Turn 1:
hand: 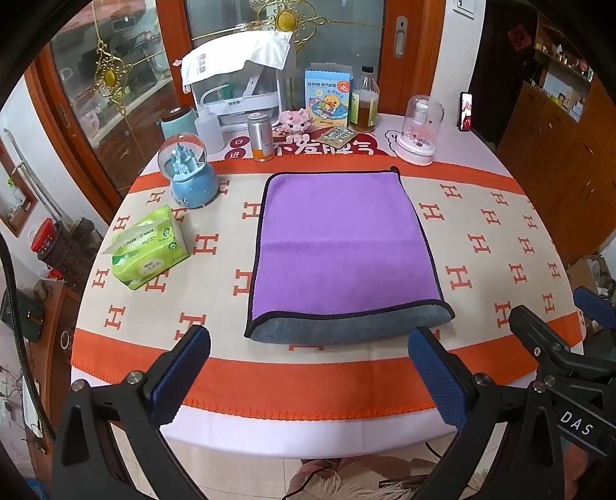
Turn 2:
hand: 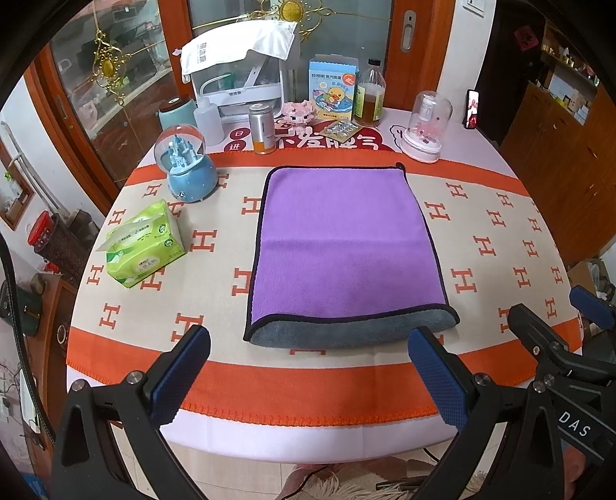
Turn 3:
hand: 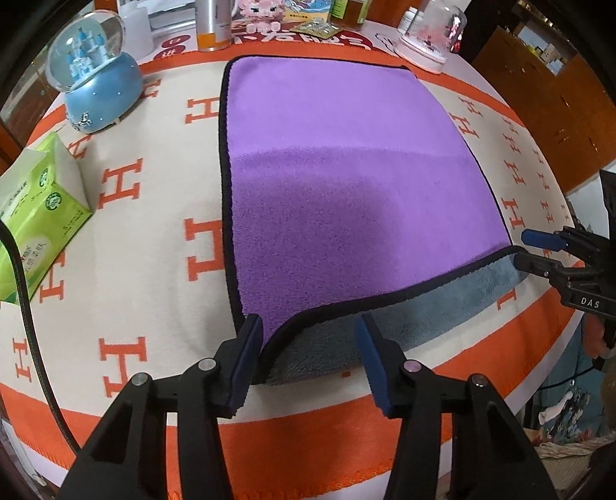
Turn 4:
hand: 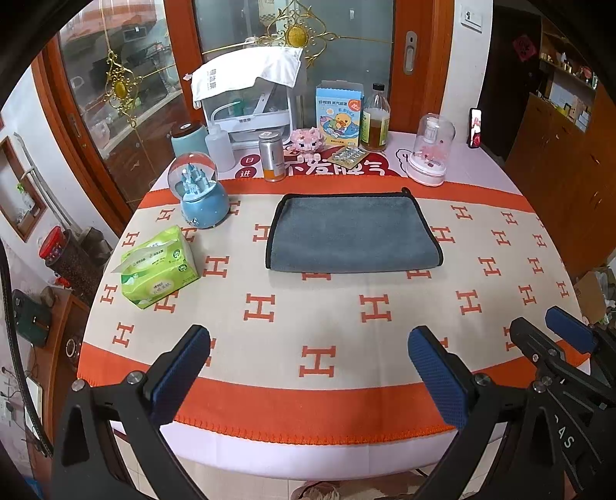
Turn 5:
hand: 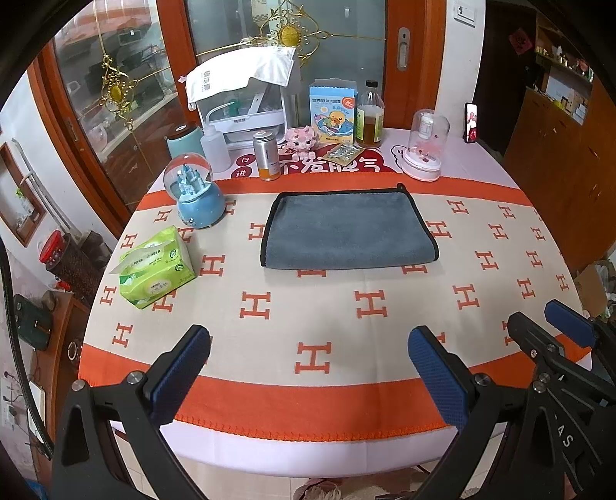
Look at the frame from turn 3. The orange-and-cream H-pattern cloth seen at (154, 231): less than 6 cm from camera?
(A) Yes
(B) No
B
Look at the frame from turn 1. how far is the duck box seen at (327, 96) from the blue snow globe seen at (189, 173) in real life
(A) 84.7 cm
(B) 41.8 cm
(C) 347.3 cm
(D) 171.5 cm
B
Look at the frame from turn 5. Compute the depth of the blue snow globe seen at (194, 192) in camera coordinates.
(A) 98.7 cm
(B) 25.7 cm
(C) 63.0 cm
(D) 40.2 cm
D
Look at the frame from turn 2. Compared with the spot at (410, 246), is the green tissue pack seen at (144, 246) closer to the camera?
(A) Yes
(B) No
A
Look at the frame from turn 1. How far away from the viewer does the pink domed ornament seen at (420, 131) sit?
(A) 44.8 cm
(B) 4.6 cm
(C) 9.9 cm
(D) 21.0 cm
A
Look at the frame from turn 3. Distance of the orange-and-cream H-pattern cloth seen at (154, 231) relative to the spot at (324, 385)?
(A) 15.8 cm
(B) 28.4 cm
A
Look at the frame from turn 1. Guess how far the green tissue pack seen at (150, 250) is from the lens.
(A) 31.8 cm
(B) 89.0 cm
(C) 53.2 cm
A
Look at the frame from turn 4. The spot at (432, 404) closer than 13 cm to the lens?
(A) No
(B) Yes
A
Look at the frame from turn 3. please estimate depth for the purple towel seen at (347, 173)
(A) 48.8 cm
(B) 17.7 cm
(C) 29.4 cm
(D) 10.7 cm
B
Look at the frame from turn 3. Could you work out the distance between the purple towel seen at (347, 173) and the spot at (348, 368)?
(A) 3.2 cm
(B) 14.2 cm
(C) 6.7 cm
B
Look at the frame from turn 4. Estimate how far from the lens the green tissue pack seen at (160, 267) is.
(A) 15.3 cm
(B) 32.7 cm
B
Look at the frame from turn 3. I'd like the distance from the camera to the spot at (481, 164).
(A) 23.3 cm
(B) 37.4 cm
A
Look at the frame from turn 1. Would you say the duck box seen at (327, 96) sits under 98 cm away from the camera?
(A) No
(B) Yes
B
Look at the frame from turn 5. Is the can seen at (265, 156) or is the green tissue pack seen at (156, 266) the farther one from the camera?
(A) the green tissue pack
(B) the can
B
